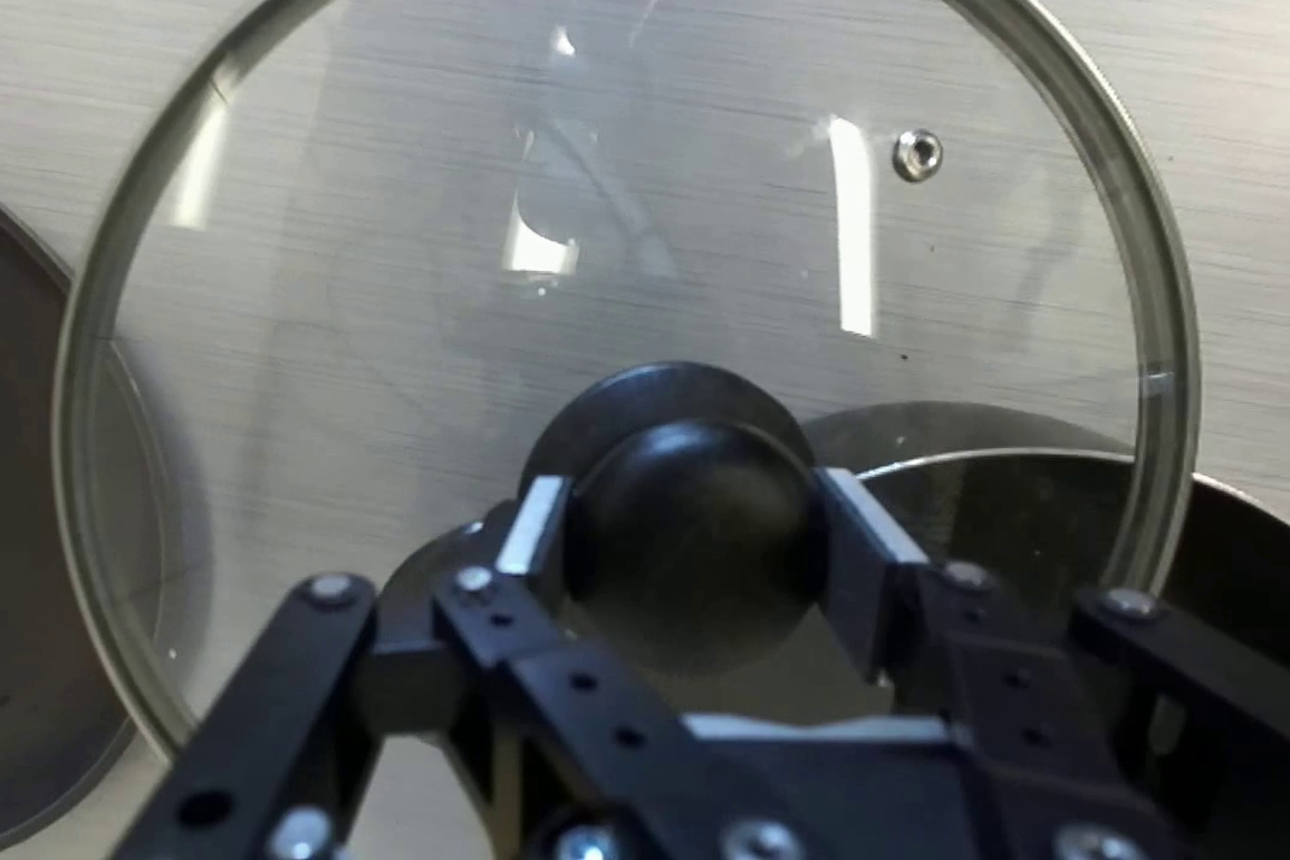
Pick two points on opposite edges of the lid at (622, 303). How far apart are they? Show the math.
Real size ≈ 24.7 cm
Endpoints: (58, 400), (1169, 210)
Size in pixels = √((1169 - 58)² + (400 - 210)²) = 1127 px
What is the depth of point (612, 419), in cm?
16.8
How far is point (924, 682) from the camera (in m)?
0.11
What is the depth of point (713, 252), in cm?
34.0
